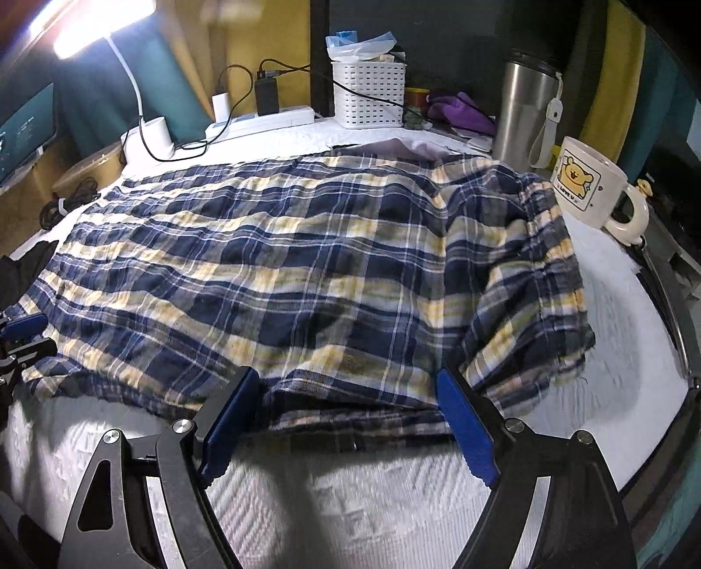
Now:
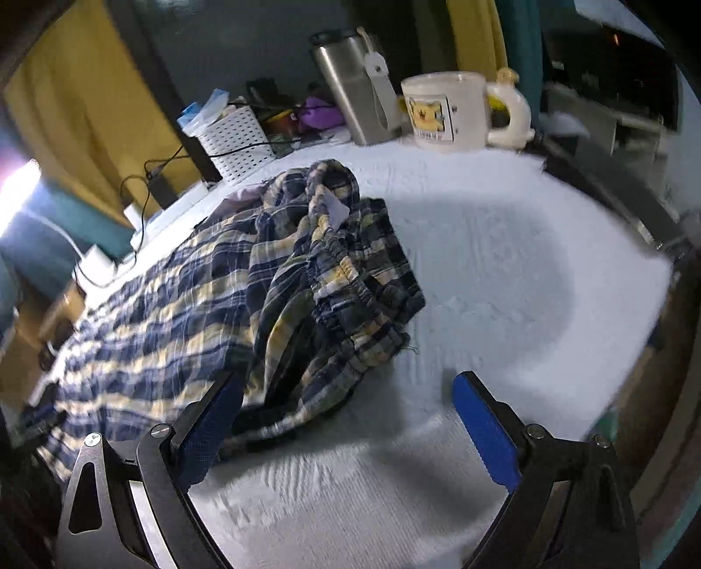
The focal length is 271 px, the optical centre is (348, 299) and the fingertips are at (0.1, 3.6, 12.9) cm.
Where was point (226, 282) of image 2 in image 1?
[398, 231]
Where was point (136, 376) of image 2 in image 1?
[201, 284]
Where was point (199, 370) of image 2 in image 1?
[353, 327]
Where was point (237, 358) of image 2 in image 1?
[422, 340]
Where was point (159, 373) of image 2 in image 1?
[254, 298]
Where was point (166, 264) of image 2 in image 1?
[284, 168]
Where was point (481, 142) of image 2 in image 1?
[600, 223]
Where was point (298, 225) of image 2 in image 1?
[510, 223]
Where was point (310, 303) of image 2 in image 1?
[537, 316]
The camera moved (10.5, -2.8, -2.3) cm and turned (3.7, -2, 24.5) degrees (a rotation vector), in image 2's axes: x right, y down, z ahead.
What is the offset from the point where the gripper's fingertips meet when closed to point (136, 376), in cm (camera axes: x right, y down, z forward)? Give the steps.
In image 1: (201, 284)
Lens distortion: too large to triangulate
Estimated depth: about 16.9 cm
Right of the camera: about -17.8 cm
Down from the camera: about 6.5 cm
Offset = (right, down, depth) - fingertips = (-17.8, 6.5, 16.9) - (0.1, 3.6, 12.9) = (-17.9, 2.9, 4.0) cm
Between the fingers? no
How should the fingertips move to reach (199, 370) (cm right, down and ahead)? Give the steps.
In image 1: (353, 327)
Lens distortion: too large to triangulate
Estimated depth: about 14.7 cm
Right of the camera: about -9.3 cm
Down from the camera: about 4.4 cm
Offset = (right, down, depth) - fingertips = (-9.3, 4.4, 14.7) - (0.1, 3.6, 12.9) = (-9.4, 0.8, 1.8) cm
Between the fingers? no
